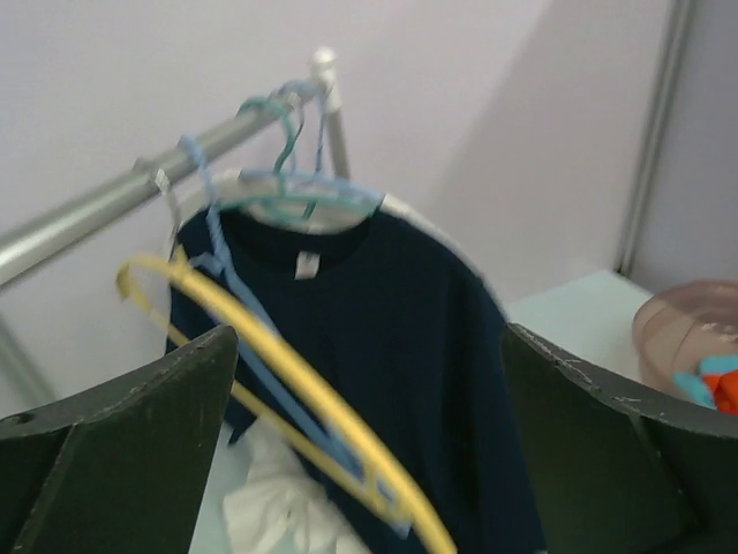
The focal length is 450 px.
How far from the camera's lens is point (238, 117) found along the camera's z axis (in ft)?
1.190

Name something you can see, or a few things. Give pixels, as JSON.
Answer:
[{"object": "pale blue hanger", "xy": [236, 283]}, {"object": "yellow hanger", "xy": [313, 405]}]

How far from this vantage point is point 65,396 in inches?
27.81

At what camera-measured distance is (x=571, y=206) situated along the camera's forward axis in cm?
95.3

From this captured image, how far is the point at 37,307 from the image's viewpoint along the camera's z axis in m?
0.626

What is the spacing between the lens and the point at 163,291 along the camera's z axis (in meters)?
0.646

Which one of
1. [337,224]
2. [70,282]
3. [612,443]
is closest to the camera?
[612,443]

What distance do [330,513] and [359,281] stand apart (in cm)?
37.6

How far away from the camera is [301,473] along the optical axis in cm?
69.1

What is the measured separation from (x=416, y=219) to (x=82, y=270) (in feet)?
1.608

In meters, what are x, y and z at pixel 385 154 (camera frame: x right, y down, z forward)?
(0.020, -0.202, 0.719)

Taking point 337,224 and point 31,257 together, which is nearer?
point 31,257

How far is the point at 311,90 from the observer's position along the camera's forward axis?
1.524 feet

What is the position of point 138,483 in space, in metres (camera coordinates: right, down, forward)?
(-0.046, 0.040, 0.088)

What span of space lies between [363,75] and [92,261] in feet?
1.529

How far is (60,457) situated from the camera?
0.215 feet

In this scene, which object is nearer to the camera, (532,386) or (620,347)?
(532,386)

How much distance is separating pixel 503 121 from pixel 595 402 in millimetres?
780
